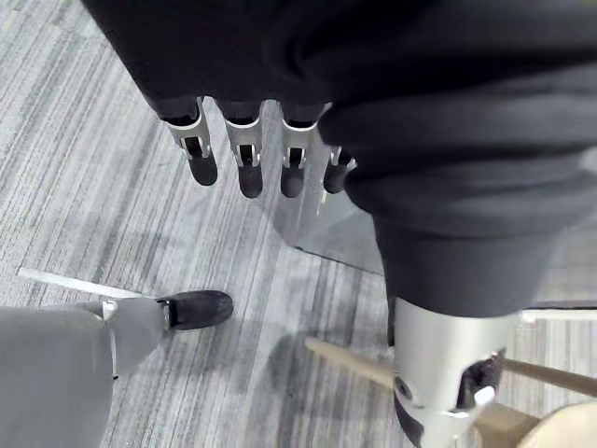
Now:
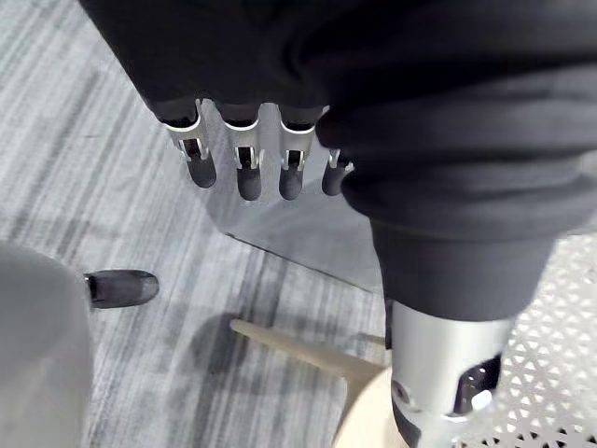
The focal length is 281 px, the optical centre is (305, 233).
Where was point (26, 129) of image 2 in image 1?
[107, 164]
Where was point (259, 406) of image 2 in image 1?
[344, 432]
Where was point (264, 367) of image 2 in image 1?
[345, 389]
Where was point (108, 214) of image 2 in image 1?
[183, 237]
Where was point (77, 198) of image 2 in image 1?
[155, 224]
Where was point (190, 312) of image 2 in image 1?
[264, 331]
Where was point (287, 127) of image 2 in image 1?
on the gripper
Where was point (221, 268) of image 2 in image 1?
[291, 283]
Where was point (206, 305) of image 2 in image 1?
[280, 323]
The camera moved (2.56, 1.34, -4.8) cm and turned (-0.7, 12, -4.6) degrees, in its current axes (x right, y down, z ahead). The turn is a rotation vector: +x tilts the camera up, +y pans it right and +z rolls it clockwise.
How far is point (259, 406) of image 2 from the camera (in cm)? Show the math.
In image 1: (344, 432)
Lens distortion: small
With the camera's turn undone = (344, 432) rotated by (0.7, -12, 4.6) degrees = (269, 427)
Shift in y = 427 − 406 = 21 px
Pixels from centre = 427 − 233 = 194 px
Depth = (focal length × move down − pixels from centre × move ahead) ÷ shift = (281 × 1.34 − 194 × (-4.8)) ÷ 21 = (376.54 − (-931.2)) ÷ 21 = 1307.74 ÷ 21 = 62.3 cm
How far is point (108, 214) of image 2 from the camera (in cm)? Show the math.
In image 1: (183, 237)
Lens distortion: small
With the camera's turn undone = (183, 237) rotated by (0.7, -12, 4.6) degrees = (105, 220)
Shift in y = 220 − 214 = 6 px, too small to triangulate
Depth by eye ≈ 52.9 cm
